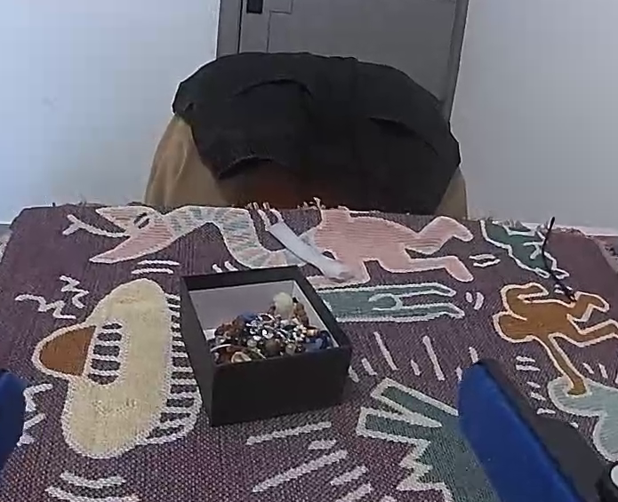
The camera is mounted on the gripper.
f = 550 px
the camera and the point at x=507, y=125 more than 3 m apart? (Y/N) N
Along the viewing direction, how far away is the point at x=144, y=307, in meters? 0.5 m
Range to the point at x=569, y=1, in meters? 1.3 m
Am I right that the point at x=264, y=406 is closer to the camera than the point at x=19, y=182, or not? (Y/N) Y
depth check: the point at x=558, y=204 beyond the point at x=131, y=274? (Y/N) Y
